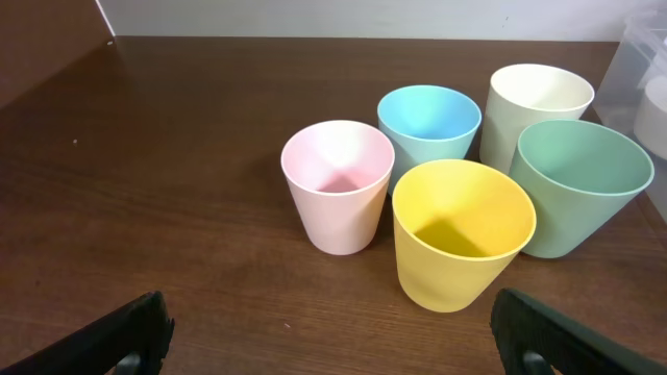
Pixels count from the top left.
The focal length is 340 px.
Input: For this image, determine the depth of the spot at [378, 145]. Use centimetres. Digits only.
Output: 24
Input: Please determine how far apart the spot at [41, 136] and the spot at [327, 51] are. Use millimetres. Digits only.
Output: 410
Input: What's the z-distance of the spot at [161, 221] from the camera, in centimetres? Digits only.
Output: 31
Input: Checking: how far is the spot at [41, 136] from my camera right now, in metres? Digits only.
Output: 0.42
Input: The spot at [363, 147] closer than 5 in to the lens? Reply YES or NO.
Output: NO
